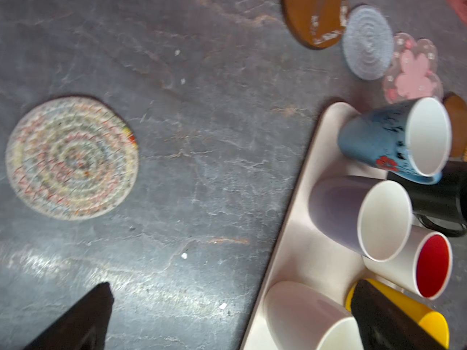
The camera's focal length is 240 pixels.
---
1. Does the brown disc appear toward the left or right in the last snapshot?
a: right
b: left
a: right
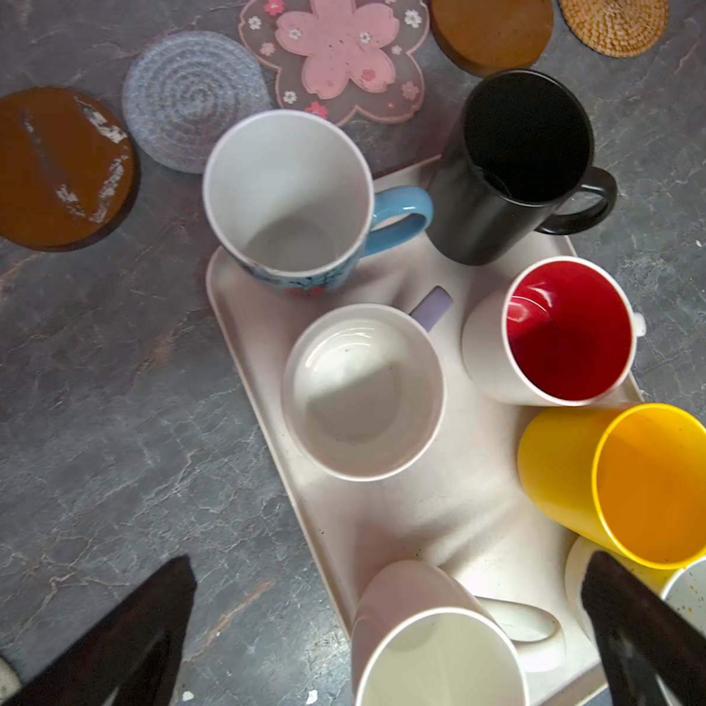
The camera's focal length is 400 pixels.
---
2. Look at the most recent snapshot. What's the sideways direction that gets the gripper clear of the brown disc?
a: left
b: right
b: right
